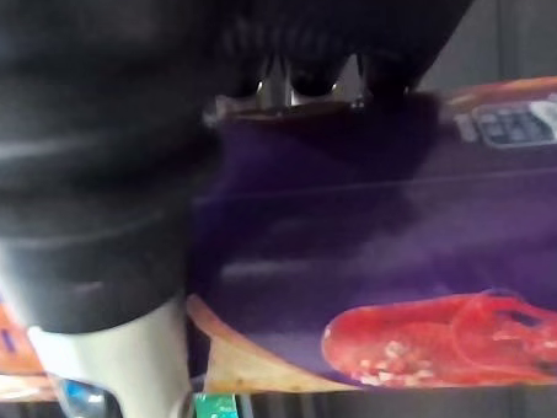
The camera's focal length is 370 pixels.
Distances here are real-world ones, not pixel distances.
Question: I'm wondering how far point (91, 400) is from point (396, 28). Round it. Write numbers in words.
Answer: nine centimetres

Question: Could you estimate how far point (185, 209) is from the camera? Round it. Write numbers in words.
Answer: six centimetres

Question: I'd like the distance from the camera to point (348, 337). Round it. Write numbers in words.
Answer: eight centimetres

Question: 5.3 centimetres — is point (410, 162) closer than that to the camera? (Y/N)
Answer: N

